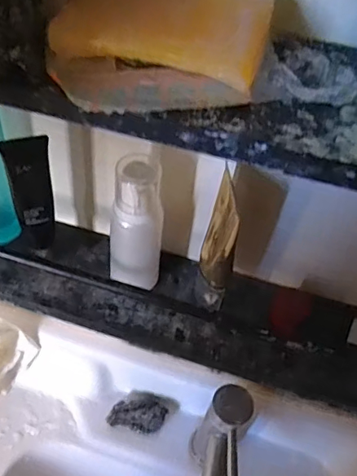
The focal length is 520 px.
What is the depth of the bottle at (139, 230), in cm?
43.3
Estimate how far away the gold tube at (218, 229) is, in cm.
42.6
